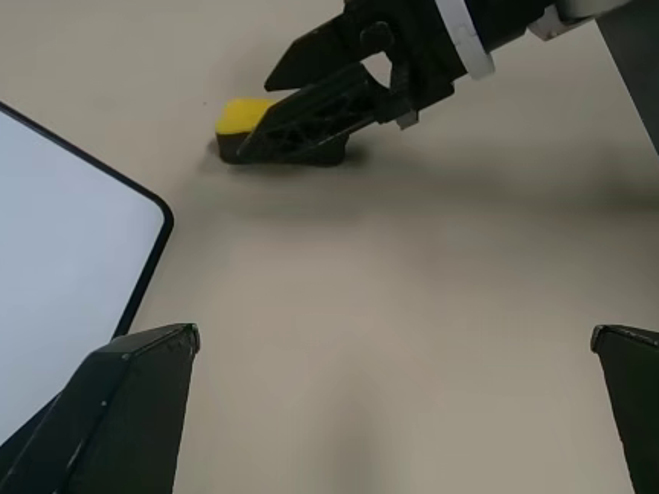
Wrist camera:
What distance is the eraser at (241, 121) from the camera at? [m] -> 0.313 metres
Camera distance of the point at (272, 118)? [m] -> 0.286 metres
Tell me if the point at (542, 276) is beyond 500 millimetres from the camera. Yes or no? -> no
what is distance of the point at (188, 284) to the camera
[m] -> 0.264 metres
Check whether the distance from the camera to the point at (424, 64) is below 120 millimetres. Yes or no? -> no
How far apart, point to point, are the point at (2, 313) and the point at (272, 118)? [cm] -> 14.2 centimetres
